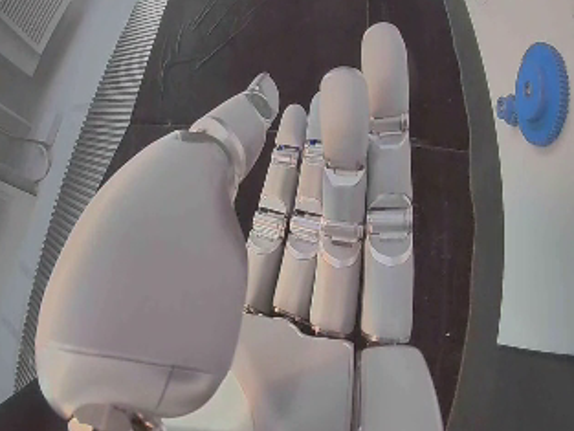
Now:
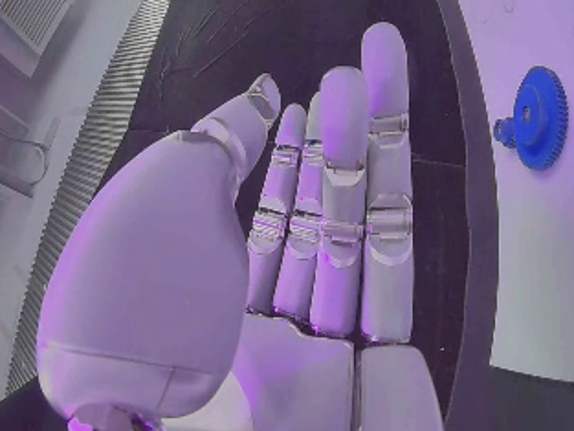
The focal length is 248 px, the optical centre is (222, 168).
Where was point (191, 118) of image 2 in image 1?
[192, 113]
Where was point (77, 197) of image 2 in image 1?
[82, 193]
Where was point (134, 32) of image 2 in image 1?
[134, 26]
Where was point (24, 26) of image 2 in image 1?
[24, 25]
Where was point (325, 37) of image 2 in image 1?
[326, 25]
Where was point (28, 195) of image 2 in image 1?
[32, 193]
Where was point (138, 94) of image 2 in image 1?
[140, 88]
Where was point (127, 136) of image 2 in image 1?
[129, 131]
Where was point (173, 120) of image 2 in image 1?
[174, 114]
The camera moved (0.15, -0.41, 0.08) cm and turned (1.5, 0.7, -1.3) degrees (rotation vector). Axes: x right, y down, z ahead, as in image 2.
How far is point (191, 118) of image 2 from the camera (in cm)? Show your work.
In image 1: (192, 113)
Lens distortion: too large to triangulate
Depth by eye ≈ 98.9 cm
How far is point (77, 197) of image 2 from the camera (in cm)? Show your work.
In image 1: (82, 193)
Lens distortion: too large to triangulate
Depth by eye ≈ 115.6 cm
